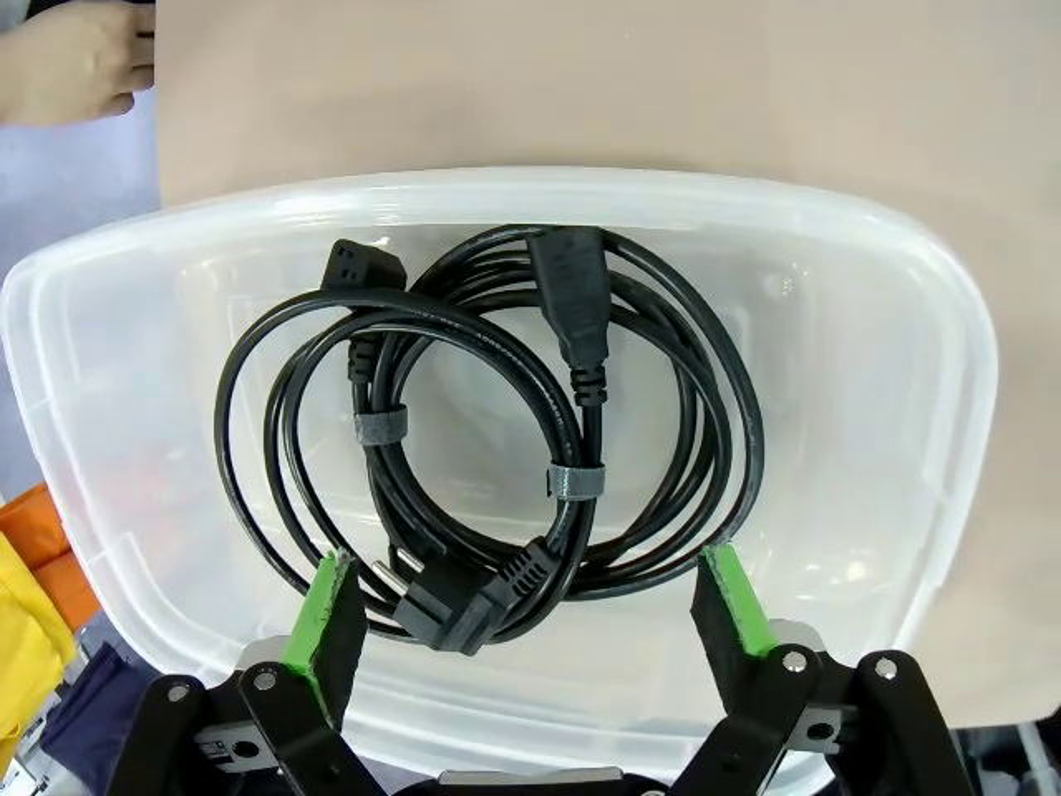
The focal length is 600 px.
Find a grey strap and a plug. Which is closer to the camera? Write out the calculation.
Grey strap: at (569, 481), depth ≈ 20.4 cm
Plug: at (569, 266), depth ≈ 18.1 cm
Compare the depths: 18.1 < 20.4
Closer to the camera: plug
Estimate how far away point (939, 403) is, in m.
0.119
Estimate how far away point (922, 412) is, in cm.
12.8
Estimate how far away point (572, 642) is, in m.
0.302
